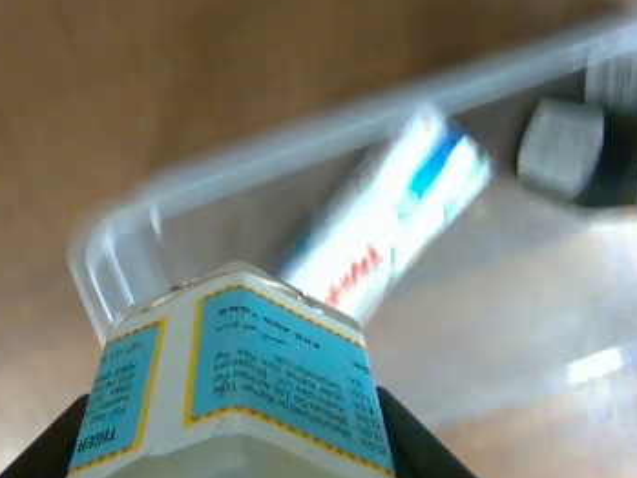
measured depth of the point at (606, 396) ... 401 mm
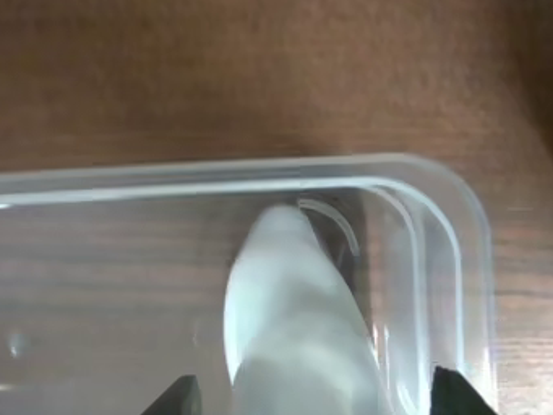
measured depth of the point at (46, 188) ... 213 mm
